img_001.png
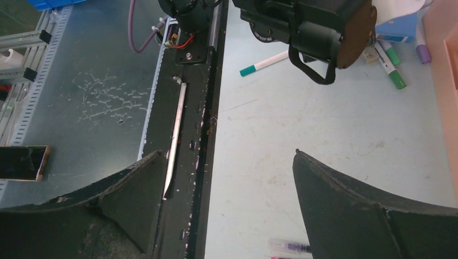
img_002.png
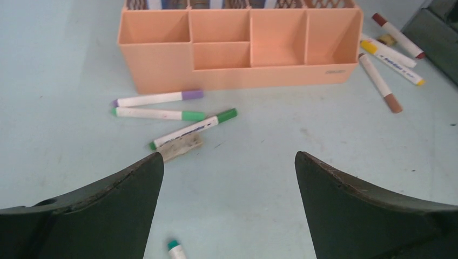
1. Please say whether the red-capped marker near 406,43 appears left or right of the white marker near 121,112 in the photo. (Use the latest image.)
right
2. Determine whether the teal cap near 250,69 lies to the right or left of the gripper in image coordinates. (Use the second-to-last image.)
right
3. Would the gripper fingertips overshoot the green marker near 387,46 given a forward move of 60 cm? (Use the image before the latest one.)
yep
